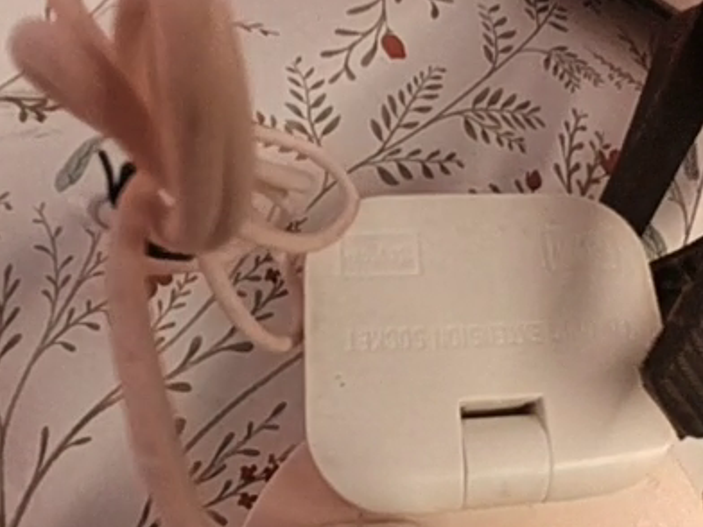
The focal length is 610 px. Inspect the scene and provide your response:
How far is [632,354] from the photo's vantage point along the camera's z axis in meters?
0.10

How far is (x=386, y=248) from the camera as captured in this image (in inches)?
4.25

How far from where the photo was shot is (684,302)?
0.08 metres

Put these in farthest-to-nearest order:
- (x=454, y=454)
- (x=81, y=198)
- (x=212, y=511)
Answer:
(x=81, y=198), (x=212, y=511), (x=454, y=454)

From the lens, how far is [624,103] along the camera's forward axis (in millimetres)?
191

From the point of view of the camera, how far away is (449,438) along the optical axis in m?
0.09

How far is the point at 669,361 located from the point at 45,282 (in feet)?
0.45

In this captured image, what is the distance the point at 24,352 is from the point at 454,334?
0.341 feet

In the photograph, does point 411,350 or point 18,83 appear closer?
point 411,350

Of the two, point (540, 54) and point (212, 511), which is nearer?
point (212, 511)

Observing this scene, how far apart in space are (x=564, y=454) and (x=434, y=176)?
0.10 metres

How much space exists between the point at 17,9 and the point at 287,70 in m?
0.10

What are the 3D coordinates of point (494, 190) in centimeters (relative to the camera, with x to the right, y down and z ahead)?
(4.0, -2.1, 16.9)

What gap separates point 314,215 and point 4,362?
0.09 m

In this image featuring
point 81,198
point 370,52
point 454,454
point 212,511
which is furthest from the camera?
point 370,52

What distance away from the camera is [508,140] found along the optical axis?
177 mm

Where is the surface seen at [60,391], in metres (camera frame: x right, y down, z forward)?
(-0.070, 0.030, 0.133)

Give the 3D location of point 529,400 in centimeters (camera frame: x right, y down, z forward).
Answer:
(2.9, 2.3, 9.6)

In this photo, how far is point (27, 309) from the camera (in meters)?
0.14

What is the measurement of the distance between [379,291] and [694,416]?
55 millimetres

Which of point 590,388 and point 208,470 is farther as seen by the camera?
point 208,470

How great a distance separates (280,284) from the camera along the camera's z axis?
0.15 m

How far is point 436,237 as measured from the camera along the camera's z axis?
4.29 inches
